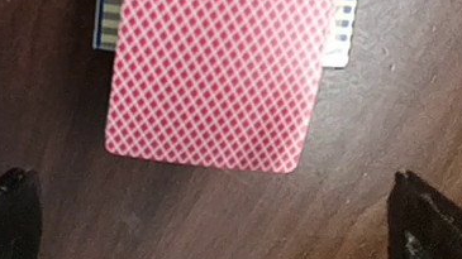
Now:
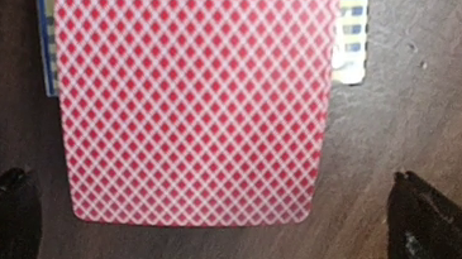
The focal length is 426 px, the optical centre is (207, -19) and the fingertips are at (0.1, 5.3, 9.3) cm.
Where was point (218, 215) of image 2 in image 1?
[225, 157]
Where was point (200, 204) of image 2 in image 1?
[213, 146]
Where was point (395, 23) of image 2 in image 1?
[373, 29]
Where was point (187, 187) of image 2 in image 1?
[205, 130]
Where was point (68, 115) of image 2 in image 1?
[121, 58]
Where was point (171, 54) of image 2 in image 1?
[204, 26]
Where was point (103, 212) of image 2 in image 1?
[130, 147]
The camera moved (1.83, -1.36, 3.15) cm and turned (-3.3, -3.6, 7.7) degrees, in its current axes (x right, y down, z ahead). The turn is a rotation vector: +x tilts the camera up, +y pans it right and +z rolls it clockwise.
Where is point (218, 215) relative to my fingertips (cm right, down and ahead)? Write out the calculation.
In image 1: (225, 157)
Lens distortion: too large to triangulate
Depth ≈ 10.0 cm
Right of the camera ≈ 0.3 cm
Down from the camera ≈ 6.1 cm
From the fingertips = (right, down, depth) - fingertips = (0.3, 6.1, 10.0) - (0.1, 5.3, 9.3) = (0.2, 0.8, 0.7) cm
If I closed now, would that point be between the fingertips? maybe
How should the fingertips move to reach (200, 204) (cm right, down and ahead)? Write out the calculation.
In image 1: (213, 146)
Lens distortion: too large to triangulate
Depth ≈ 9.9 cm
Right of the camera ≈ -0.2 cm
Down from the camera ≈ 5.7 cm
From the fingertips = (right, down, depth) - fingertips = (-0.2, 5.7, 9.9) - (0.1, 5.3, 9.3) = (-0.3, 0.4, 0.6) cm
If I closed now, would that point be between the fingertips? yes
